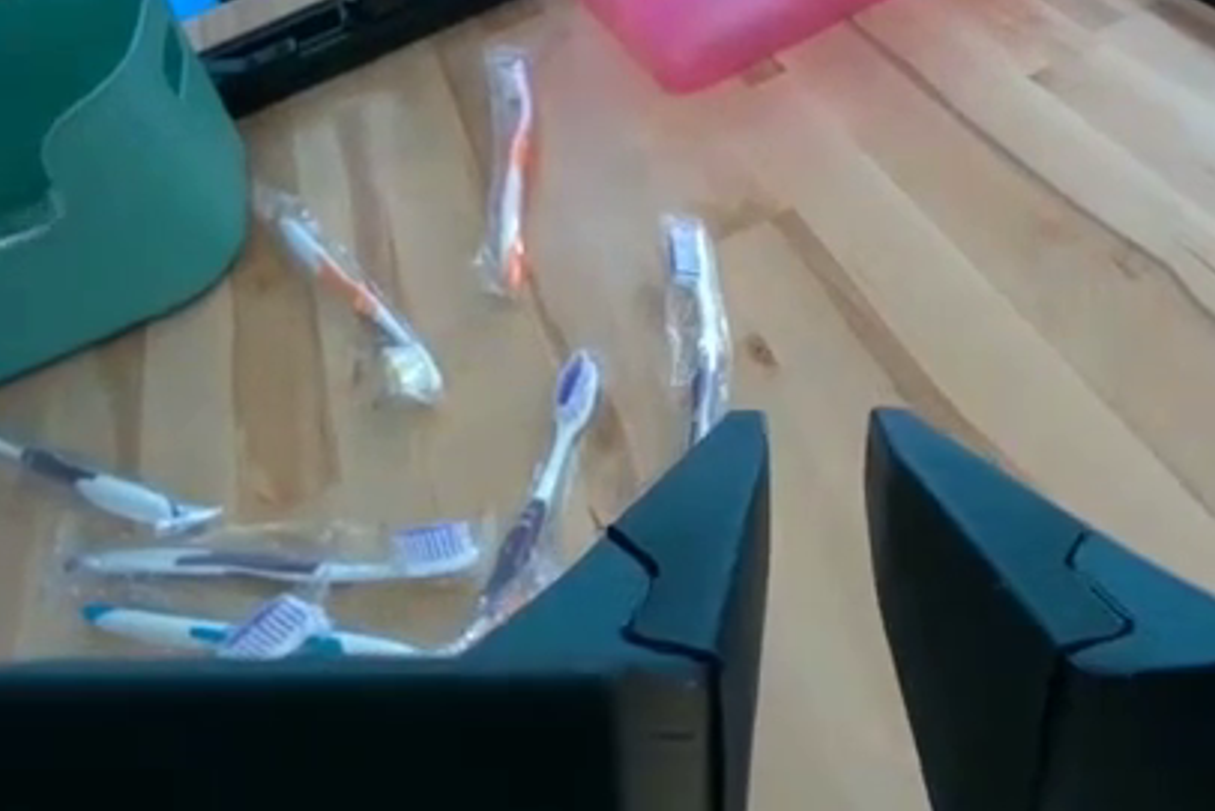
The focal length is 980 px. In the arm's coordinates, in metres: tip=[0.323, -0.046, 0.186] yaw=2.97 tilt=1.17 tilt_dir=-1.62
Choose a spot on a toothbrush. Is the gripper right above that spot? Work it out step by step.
Toothbrush: pixel (127, 498)
Spot straight below the gripper: below the image
Gap right in the image ≈ -0.323 m
Gap up in the image ≈ 0.157 m
Image right, in the arm's axes = (cos(yaw), sin(yaw)) = (cos(2.97), sin(2.97)) = (-0.985, 0.171)
Image up, in the arm's axes = (-sin(yaw), cos(yaw)) = (-0.171, -0.985)
Move = gap right × image right + gap up × image up = -0.323 × (-0.985, 0.171) + 0.157 × (-0.171, -0.985) = (0.291, -0.210) m
New position = tip + move = (0.323, -0.046) + (0.291, -0.210) = (0.614, -0.256) m
Distance to move = √(0.291² + (-0.210)²) = 0.359 m
Lined up (within 0.02 m)? 0.359 ≥ 0.02, so no
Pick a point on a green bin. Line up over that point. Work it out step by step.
Green bin: pixel (73, 139)
Spot straight below the gripper: below the image
Gap right in the image ≈ -0.325 m
Gap up in the image ≈ 0.269 m
Image right, in the arm's axes = (cos(yaw), sin(yaw)) = (cos(2.97), sin(2.97)) = (-0.985, 0.171)
Image up, in the arm's axes = (-sin(yaw), cos(yaw)) = (-0.171, -0.985)
Move = gap right × image right + gap up × image up = -0.325 × (-0.985, 0.171) + 0.269 × (-0.171, -0.985) = (0.274, -0.321) m
New position = tip + move = (0.323, -0.046) + (0.274, -0.321) = (0.597, -0.367) m
Distance to move = √(0.274² + (-0.321)²) = 0.422 m
Lined up before moving (within 0.02 m)? 0.422 ≥ 0.02, so no
